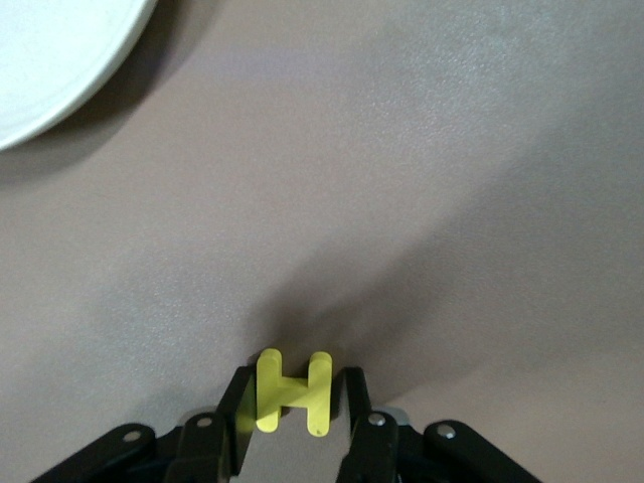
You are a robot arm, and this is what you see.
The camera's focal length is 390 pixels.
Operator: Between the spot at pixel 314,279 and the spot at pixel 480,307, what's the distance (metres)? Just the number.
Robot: 0.065
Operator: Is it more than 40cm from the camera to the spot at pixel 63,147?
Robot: No
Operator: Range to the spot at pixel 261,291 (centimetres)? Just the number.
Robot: 15.6
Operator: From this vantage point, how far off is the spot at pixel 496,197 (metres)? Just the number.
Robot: 0.143
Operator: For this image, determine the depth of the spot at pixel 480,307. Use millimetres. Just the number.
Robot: 149
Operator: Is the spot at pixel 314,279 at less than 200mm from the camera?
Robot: Yes
